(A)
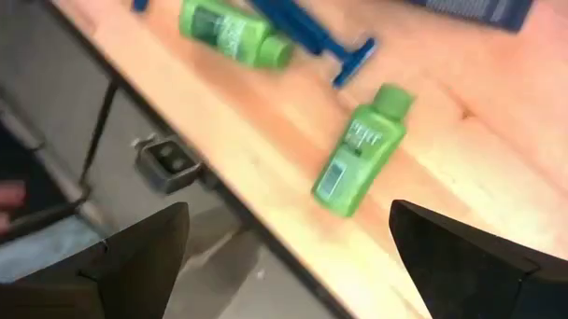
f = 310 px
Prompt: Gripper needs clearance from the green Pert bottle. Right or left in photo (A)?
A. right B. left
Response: B

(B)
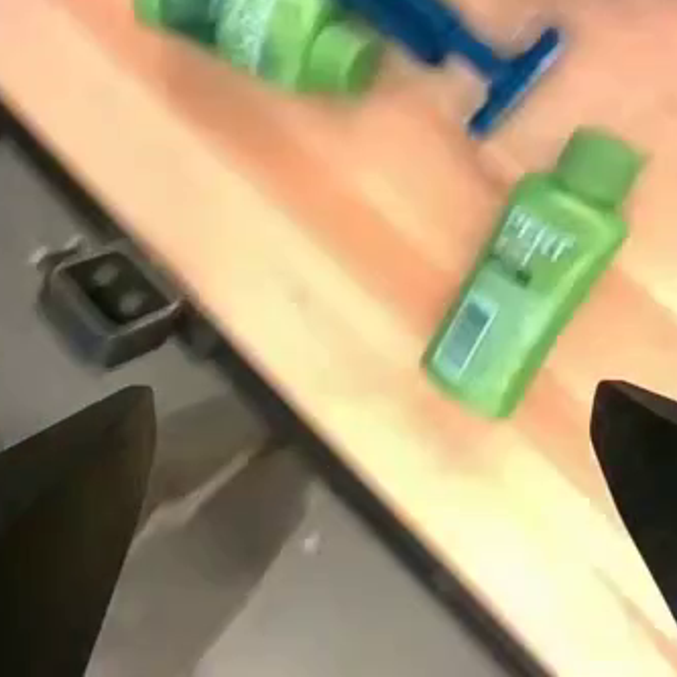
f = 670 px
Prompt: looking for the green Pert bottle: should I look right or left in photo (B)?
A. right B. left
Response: A

